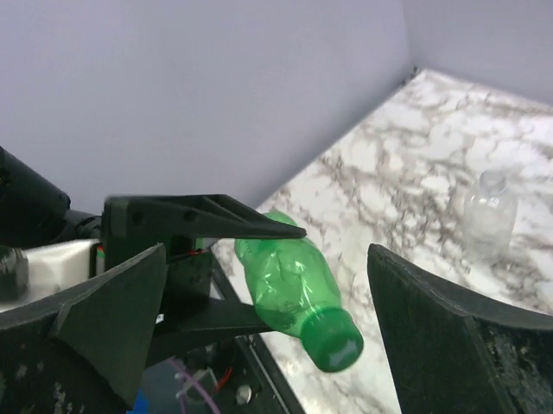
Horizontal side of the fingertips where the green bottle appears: right
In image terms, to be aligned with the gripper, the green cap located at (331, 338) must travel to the left.
